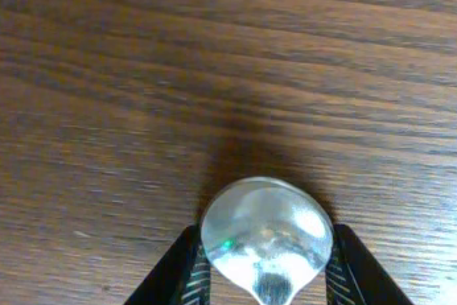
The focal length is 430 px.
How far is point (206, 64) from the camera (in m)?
0.089
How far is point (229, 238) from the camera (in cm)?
9.0
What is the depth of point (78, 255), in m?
0.099
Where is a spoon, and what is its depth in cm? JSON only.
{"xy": [266, 226], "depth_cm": 8.9}
